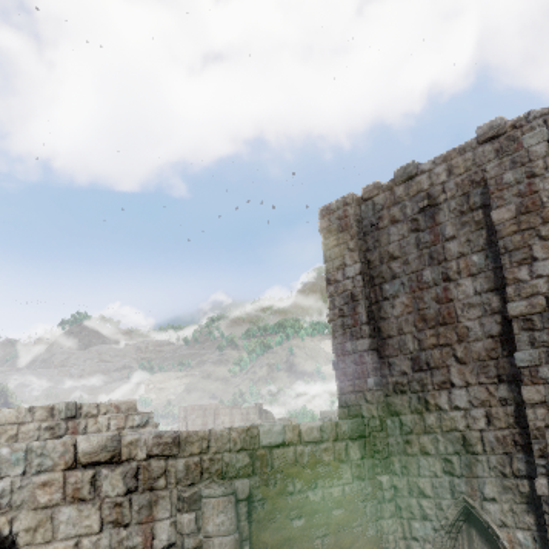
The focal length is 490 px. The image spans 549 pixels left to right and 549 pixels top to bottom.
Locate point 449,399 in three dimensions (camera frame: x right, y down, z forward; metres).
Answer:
(3.96, 2.81, 10.57)

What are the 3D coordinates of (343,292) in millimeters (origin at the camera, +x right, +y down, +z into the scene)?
(1908, 536, 13082)

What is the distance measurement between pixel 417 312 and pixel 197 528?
6734mm

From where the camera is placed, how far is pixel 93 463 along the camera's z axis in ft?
24.8

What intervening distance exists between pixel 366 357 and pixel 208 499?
18.1 feet

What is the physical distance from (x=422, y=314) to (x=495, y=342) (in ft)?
6.42

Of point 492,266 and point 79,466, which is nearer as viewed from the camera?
point 79,466

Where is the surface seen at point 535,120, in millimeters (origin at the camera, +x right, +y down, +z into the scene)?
(5464, -3165, 10020)

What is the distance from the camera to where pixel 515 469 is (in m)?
9.20

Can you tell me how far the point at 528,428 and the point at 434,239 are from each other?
4663mm

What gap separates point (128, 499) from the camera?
7.77 m

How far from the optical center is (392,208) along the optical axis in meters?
12.6

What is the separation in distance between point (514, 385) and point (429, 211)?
4.50 metres

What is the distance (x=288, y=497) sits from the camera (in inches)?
380

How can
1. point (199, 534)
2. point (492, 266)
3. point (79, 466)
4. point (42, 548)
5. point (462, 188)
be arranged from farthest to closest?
point (462, 188) → point (492, 266) → point (199, 534) → point (79, 466) → point (42, 548)

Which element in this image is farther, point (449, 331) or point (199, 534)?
point (449, 331)

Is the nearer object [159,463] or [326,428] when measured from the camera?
[159,463]

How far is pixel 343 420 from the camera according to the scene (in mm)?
11378

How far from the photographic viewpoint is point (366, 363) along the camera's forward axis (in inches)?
478

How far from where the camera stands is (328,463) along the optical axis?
10.6m

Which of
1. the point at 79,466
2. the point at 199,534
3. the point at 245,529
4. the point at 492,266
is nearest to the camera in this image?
the point at 79,466

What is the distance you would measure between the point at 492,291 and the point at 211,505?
276 inches

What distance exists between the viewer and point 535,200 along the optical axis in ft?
30.7
